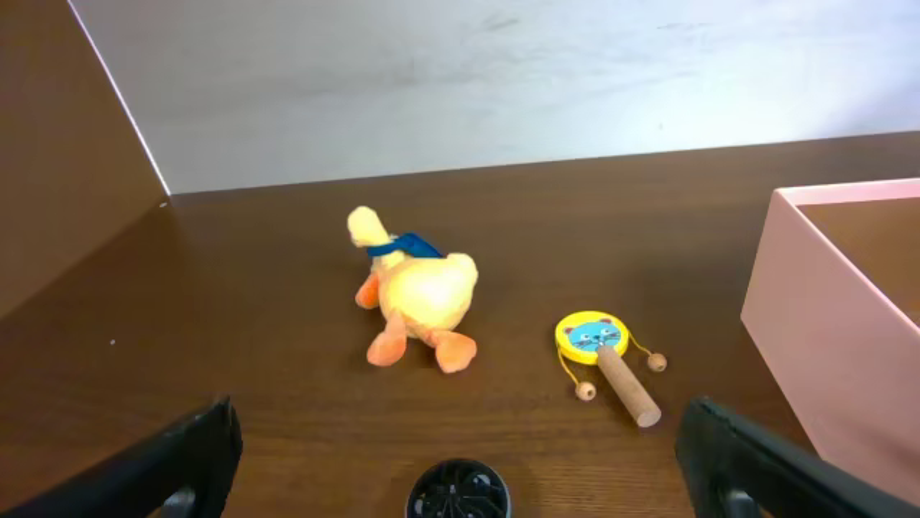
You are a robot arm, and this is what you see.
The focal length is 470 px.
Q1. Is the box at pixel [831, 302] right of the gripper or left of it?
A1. right

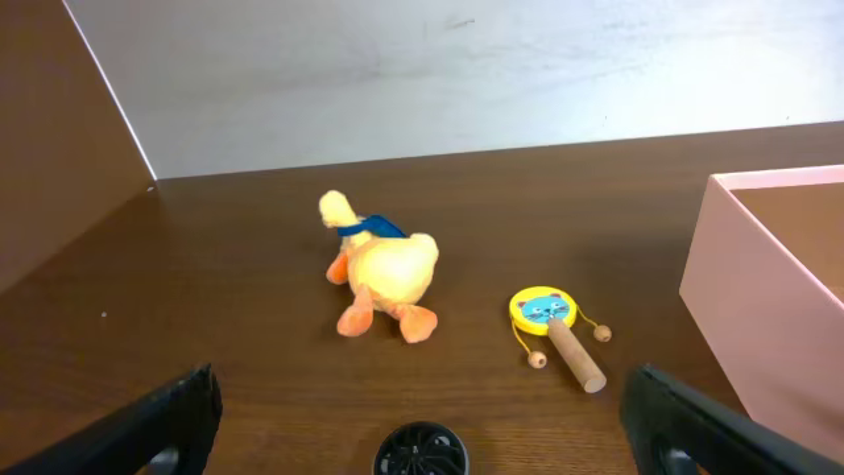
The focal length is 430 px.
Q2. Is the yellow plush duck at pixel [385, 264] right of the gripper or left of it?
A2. left

